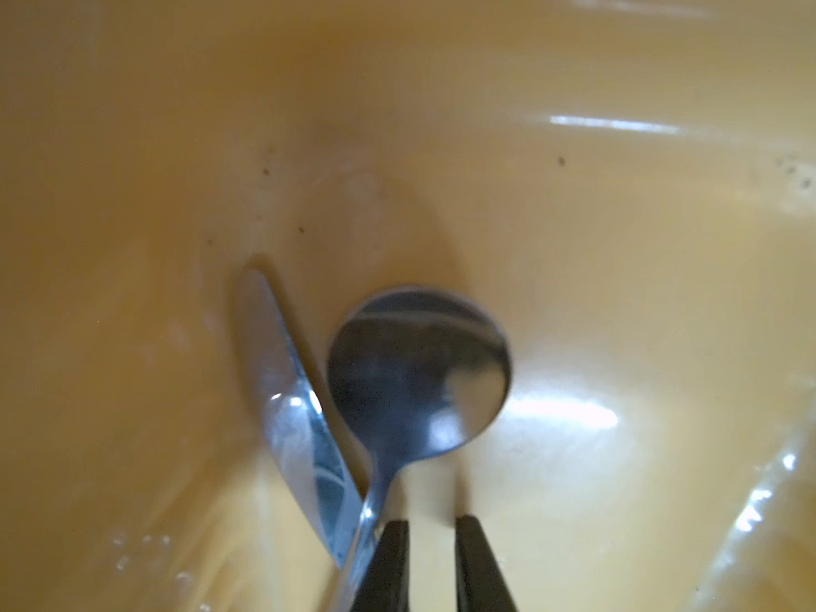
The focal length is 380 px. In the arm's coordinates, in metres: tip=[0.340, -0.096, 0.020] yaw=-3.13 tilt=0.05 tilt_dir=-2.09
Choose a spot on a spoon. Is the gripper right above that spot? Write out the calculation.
Spoon: at (421, 371)
Where the gripper would land: (419, 523)
Gap right in the picture ≈ 0.001 m
Gap up in the picture ≈ 0.046 m
Picture right, in the arm's axes = (cos(yaw), sin(yaw)) = (cos(-3.13), sin(-3.13)) = (-1.000, -0.012)
Picture up, in the arm's axes = (-sin(yaw), cos(yaw)) = (0.012, -1.000)
Move = gap right × picture right + gap up × picture up = 0.001 × (-1.000, -0.012) + 0.046 × (0.012, -1.000) = (0.000, -0.046) m
Target = tip + move = (0.340, -0.096) + (0.000, -0.046) = (0.340, -0.142) m
Distance to move = √(0.000² + (-0.046)²) = 0.046 m
Lined up (within 0.02 m)? 0.046 ≥ 0.02, so no
